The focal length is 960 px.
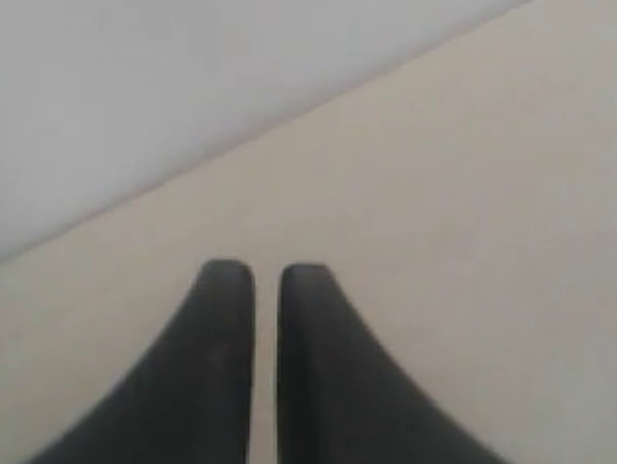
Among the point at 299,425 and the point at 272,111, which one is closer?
the point at 299,425

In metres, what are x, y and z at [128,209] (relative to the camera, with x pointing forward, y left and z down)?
(0.596, 0.111, -0.014)

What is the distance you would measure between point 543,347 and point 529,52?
337 millimetres

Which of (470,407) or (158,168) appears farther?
(158,168)

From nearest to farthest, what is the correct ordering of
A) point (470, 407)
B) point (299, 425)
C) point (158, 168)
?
1. point (299, 425)
2. point (470, 407)
3. point (158, 168)

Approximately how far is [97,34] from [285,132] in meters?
0.178

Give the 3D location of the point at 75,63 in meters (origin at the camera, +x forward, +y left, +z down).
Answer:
(0.526, 0.129, -0.093)

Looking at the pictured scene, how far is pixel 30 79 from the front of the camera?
1.676ft

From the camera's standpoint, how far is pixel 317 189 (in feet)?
1.990

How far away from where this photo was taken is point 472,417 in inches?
17.77

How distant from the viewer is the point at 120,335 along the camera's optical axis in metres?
0.505

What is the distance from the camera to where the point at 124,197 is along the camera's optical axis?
23.71 inches

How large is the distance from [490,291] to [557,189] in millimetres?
110

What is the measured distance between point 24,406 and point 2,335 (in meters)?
0.055

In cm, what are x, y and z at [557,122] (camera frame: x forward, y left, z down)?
(66.3, -17.0, -7.5)

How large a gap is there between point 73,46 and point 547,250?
0.285 m

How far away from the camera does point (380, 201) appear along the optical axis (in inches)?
23.30

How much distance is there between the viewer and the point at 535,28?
791mm

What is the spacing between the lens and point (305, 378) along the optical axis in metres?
0.091

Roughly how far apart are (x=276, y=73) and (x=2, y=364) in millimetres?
265

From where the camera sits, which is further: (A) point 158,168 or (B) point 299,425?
(A) point 158,168

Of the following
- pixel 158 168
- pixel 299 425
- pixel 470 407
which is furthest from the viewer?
pixel 158 168

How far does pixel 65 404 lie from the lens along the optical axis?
0.469 meters
